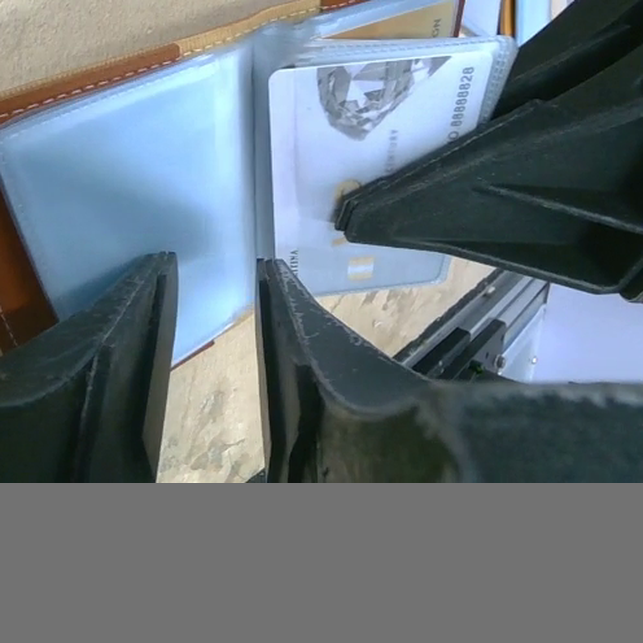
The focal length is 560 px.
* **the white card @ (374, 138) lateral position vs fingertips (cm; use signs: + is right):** 4.1
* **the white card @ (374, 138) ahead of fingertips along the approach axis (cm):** 2.3
